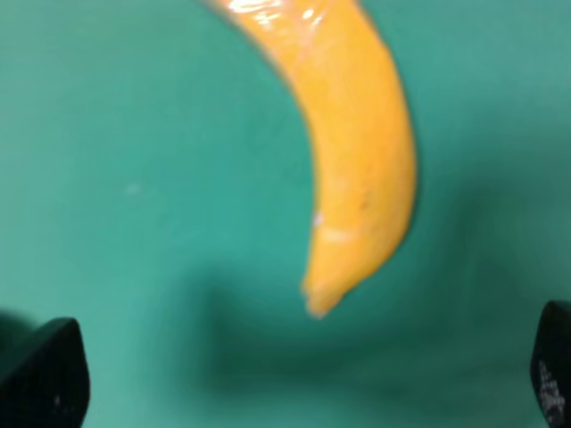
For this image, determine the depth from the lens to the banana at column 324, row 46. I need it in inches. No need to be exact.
Looks like 6 inches.

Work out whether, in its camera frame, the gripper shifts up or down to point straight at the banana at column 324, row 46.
That's a move up.

